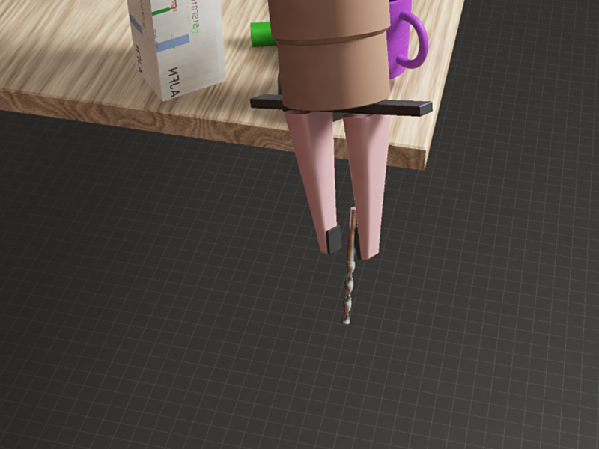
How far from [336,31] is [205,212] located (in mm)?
1548

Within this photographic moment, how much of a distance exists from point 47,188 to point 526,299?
0.993m

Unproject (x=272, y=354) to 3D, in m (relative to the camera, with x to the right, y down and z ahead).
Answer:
(-0.047, 0.228, 1.805)

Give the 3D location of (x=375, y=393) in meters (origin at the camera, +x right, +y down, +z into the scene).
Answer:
(0.129, 0.286, 1.741)

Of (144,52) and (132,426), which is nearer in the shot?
(144,52)

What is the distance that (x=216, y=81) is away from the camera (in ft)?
3.551

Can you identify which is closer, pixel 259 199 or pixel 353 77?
pixel 353 77

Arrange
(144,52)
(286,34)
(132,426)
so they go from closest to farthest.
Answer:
(286,34) → (144,52) → (132,426)

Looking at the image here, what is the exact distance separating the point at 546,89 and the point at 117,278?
1.091 metres

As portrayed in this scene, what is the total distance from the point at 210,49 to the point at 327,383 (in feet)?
2.780

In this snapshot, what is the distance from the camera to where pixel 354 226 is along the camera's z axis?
1.989ft

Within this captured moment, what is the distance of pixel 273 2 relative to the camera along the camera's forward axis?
1.831 ft

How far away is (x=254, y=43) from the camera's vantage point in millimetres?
1123

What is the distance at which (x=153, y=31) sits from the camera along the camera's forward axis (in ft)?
3.300

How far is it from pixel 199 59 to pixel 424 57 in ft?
0.754

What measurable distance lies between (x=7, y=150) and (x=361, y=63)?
1.799m

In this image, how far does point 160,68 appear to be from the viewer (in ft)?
3.397

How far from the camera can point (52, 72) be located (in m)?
1.103

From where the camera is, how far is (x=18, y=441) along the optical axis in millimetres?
1675

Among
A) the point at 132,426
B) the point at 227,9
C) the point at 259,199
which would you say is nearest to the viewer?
the point at 227,9

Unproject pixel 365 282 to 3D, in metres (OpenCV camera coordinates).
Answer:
(0.124, 0.109, 1.930)

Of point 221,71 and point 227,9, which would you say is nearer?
point 221,71

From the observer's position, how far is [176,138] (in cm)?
225.1
